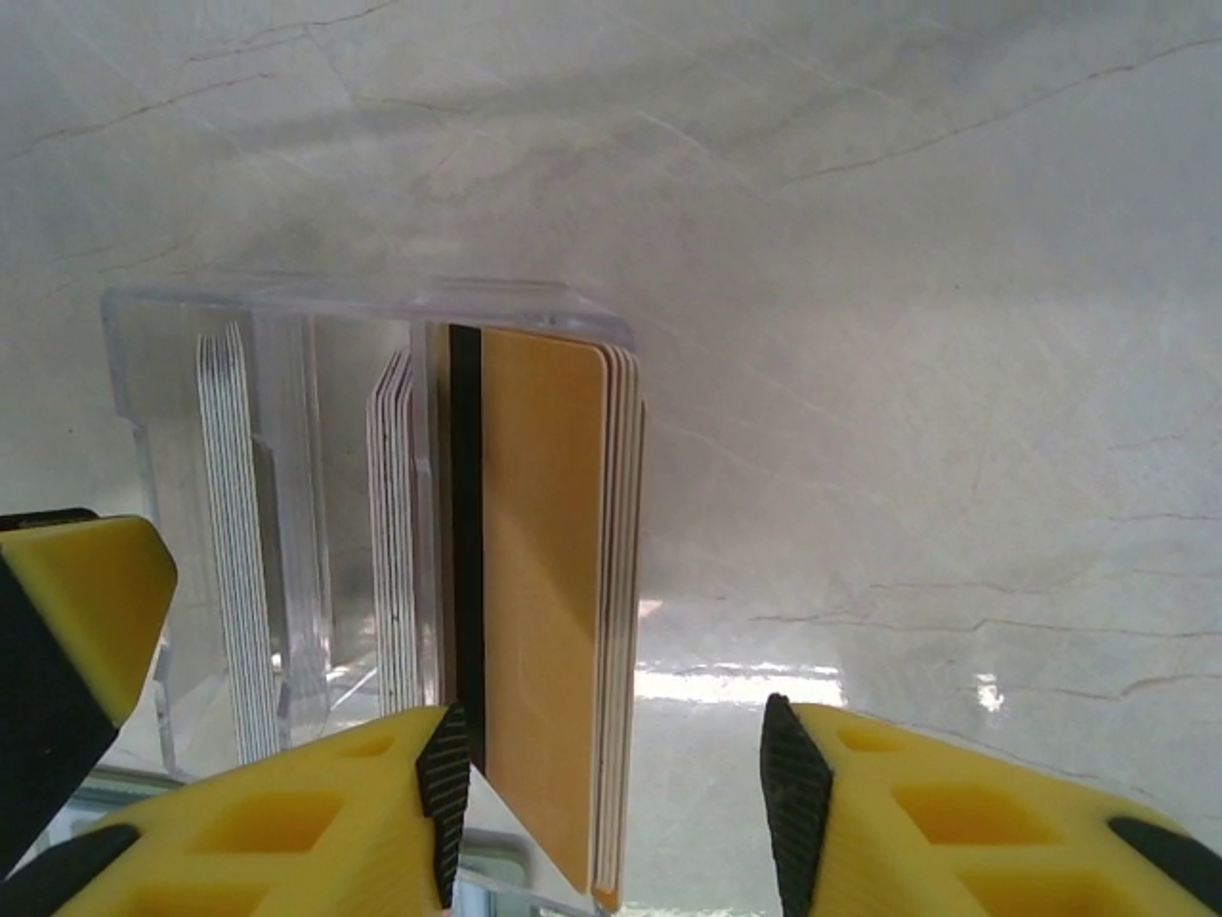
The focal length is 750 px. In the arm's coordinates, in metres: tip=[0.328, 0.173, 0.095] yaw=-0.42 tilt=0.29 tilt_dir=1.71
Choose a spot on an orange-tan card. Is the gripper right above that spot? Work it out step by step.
Orange-tan card: pixel (545, 575)
Spot straight below the gripper: (668, 534)
Gap right in the picture ≈ -0.017 m
Gap up in the picture ≈ 0.008 m, ignoring height (the point only appears below the landing spot because of the viewpoint)
Picture right, in the arm's axes = (cos(yaw), sin(yaw)) = (cos(-0.42), sin(-0.42)) = (0.913, -0.408)
Picture up, in the arm's axes = (-sin(yaw), cos(yaw)) = (0.408, 0.913)
Move = gap right · picture right + gap up · picture up = -0.017 · (0.913, -0.408) + 0.008 · (0.408, 0.913) = (-0.012, 0.014) m
Goal = tip + move = (0.328, 0.173) + (-0.012, 0.014) = (0.316, 0.187) m
Distance to move = √((-0.012)² + 0.014²) = 0.018 m
Lined up (within 0.02 m)? 0.018 < 0.02, so yes
